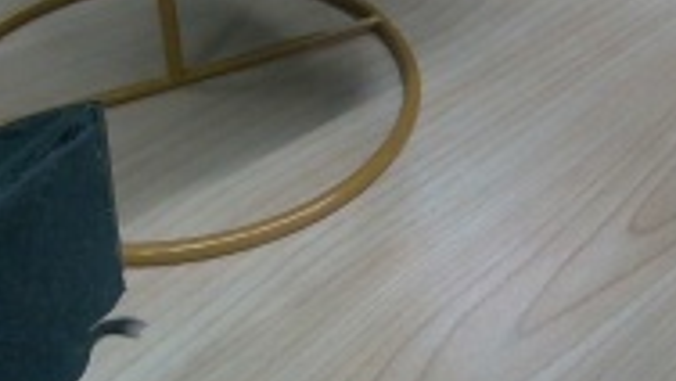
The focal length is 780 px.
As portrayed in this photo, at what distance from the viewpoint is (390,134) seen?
0.794 ft

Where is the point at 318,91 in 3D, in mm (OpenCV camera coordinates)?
(-6, -34, 264)

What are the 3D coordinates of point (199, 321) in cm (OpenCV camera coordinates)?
(-3.3, 3.1, 19.7)

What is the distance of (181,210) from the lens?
0.737ft

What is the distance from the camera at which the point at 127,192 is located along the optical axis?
23.0cm

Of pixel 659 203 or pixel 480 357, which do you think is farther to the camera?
pixel 659 203

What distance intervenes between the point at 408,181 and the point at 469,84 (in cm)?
5.6

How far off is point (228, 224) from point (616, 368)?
0.107 meters

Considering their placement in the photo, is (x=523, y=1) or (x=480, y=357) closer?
(x=480, y=357)

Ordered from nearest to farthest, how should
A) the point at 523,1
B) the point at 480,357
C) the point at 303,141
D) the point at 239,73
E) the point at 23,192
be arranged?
the point at 23,192 < the point at 480,357 < the point at 303,141 < the point at 239,73 < the point at 523,1

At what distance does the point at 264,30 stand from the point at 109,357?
144mm

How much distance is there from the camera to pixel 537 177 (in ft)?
0.760

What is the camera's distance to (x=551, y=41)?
286mm

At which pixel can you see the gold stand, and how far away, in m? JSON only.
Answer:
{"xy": [177, 73], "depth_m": 0.264}

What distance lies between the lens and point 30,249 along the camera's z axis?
0.254 feet

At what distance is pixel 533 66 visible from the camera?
10.80 inches

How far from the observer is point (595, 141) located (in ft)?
0.798

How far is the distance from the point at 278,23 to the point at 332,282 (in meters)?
0.129
